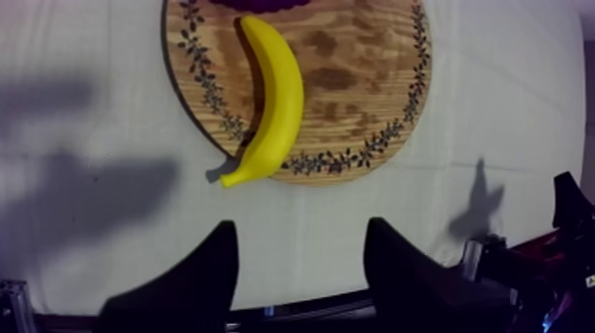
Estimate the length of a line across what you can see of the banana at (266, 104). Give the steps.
Physical size ≈ 13.9 cm
Edges: (257, 178), (277, 30)
Apparent size = sqrt((277 - 257)^2 + (178 - 30)^2) = 149 px
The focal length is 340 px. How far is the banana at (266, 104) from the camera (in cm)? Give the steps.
Depth = focal length * physical size / apparent size = 340 * 13.9 / 149 = 31.7 cm
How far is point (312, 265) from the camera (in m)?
0.374
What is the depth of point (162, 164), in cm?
29.4
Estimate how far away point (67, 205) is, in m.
0.255
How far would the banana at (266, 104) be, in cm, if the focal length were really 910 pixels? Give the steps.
Depth = focal length * physical size / apparent size = 910 * 13.9 / 149 = 84.9 cm
